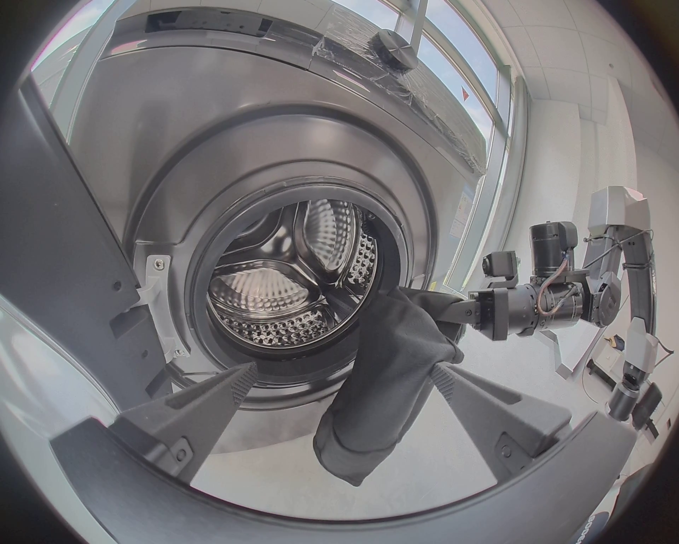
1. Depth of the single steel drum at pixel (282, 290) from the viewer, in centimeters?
Around 54.5 cm.
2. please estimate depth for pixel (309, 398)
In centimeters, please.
Looks like 32.3 cm.
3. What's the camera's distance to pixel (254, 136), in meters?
About 0.126 m.
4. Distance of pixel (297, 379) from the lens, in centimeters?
28.8 cm or so.
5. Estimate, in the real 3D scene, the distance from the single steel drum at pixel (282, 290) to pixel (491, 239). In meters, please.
It's about 2.212 m.
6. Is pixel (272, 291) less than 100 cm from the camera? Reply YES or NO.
YES.
